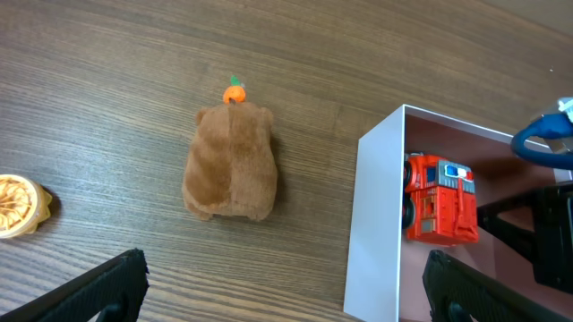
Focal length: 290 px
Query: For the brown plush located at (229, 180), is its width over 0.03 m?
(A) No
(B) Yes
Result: (B) Yes
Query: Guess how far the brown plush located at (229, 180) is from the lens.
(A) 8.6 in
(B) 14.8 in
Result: (A) 8.6 in
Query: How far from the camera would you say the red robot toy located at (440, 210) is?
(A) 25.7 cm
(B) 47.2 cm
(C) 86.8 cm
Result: (A) 25.7 cm
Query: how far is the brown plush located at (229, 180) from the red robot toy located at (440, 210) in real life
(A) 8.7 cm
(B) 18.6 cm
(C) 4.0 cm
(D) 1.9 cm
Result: (B) 18.6 cm
